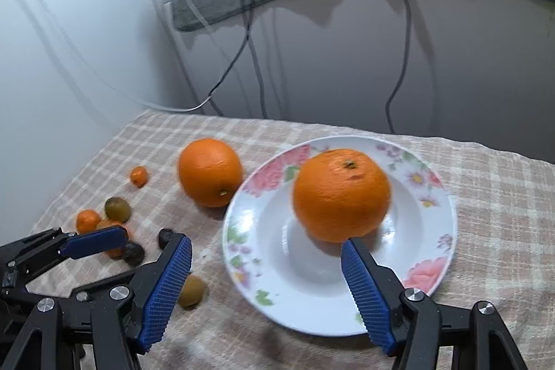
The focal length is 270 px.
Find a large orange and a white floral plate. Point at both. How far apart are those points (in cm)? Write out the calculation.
Large orange: at (341, 195), depth ≈ 16.9 cm
White floral plate: at (306, 288), depth ≈ 18.0 cm
Difference across the image ≈ 7.1 cm
Depth difference = 18.0 - 16.9 = 1.1 cm
Distance = sqrt(difference across the image^2 + depth difference^2) = sqrt(7.1^2 + 1.1^2) = 7.2 cm
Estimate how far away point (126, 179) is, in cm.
35.7
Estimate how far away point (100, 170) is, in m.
0.401
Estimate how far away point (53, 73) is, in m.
0.345
